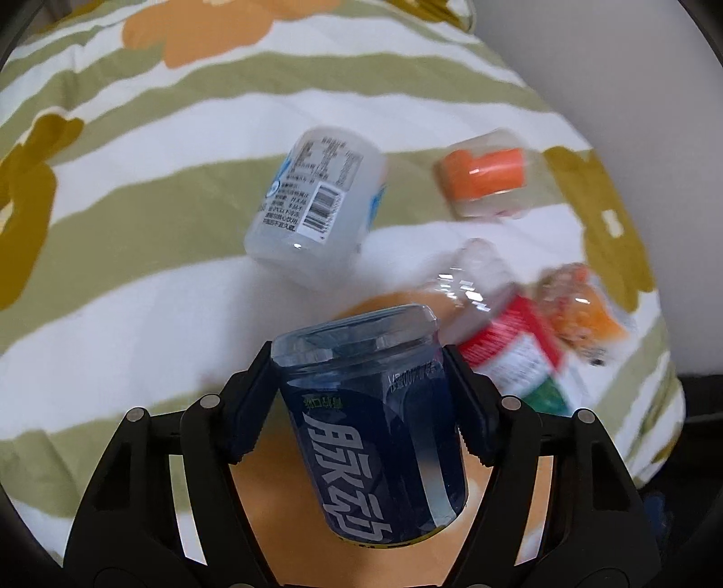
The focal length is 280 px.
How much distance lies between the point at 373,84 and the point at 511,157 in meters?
0.161

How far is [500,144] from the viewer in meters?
0.177

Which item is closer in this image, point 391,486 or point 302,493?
point 391,486

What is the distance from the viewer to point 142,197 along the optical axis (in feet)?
0.488

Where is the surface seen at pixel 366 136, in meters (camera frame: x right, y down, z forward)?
(0.003, -0.122, 0.213)

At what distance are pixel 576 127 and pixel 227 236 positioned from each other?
31.10 inches

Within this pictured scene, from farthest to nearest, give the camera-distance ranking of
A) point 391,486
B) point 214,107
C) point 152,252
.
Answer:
1. point 214,107
2. point 152,252
3. point 391,486

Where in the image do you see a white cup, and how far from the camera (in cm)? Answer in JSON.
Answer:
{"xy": [316, 204], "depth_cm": 12.7}

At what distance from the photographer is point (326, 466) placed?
0.246 feet

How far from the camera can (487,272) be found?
131 mm

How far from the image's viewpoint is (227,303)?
0.148 metres

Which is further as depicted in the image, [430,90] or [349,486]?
[430,90]

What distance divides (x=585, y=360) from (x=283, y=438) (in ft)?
0.858

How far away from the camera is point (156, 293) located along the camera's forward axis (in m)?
0.136

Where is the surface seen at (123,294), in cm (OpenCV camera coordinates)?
(-15.2, 0.8, 12.8)

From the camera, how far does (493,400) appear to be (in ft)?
0.242

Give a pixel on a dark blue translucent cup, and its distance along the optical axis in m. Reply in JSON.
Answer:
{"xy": [380, 425], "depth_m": 0.073}

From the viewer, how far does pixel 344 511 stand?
7.1 cm

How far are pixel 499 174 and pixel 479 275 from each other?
98 millimetres
